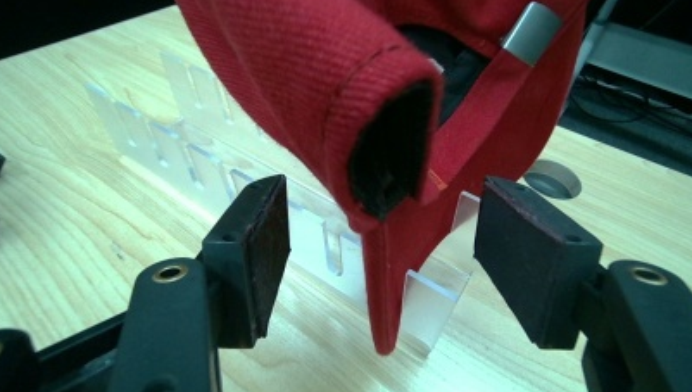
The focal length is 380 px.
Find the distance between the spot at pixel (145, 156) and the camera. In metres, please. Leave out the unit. 0.288
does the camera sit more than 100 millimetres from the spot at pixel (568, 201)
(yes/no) Yes.
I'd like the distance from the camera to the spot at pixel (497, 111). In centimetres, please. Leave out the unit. 16.5
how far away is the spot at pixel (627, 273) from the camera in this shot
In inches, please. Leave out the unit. 2.5
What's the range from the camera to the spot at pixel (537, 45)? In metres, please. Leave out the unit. 0.157
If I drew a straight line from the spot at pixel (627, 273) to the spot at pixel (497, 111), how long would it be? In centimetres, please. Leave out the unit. 11.5
